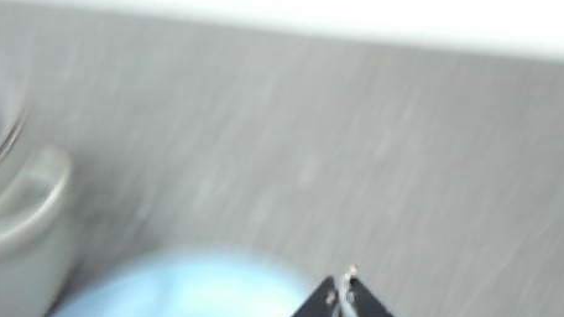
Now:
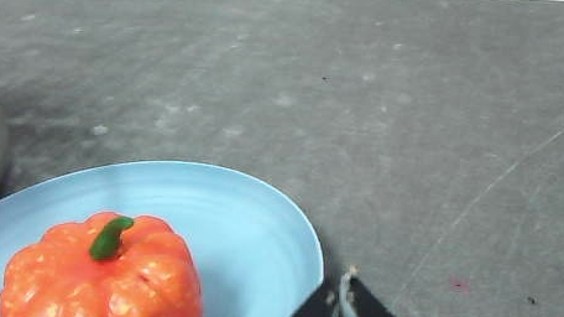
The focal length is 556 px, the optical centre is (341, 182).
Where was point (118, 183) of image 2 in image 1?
[165, 283]
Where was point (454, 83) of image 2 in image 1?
[459, 159]
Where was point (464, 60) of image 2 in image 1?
[469, 129]
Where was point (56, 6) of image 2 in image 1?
[89, 60]
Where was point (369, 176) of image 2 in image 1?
[381, 267]
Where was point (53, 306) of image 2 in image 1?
out of view
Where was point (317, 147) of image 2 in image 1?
[335, 234]
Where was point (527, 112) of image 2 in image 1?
[524, 194]
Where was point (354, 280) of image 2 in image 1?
on the gripper
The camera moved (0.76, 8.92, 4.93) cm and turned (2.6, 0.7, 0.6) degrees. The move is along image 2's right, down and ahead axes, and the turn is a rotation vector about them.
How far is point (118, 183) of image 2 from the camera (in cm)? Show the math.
Same point in image 1: (165, 283)
Lens distortion: small
Corrected for the turn = (165, 283) rotated by (-2.6, -0.7, -0.6) degrees = (157, 312)
Parallax in y = 312 - 183 = 129 px
Pixels from centre = 312 - 182 = 130 px
Depth = (focal length * move down - pixels from centre * move ahead) / parallax = (556 * 8.92 - 130 * 4.93) / 129 = (4959.52 - 640.9) / 129 = 4318.62 / 129 = 33.5 cm
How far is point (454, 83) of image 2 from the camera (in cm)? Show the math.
Same point in image 1: (459, 159)
Lens distortion: small
Corrected for the turn = (459, 159) rotated by (-2.6, -0.7, -0.6) degrees = (452, 183)
Parallax in y = 183 - 83 = 100 px
Pixels from centre = 183 - 182 = 1 px
Depth = (focal length * move down - pixels from centre * move ahead) / parallax = (556 * 8.92 - 1 * 4.93) / 100 = (4959.52 - 4.93) / 100 = 4954.59 / 100 = 49.5 cm
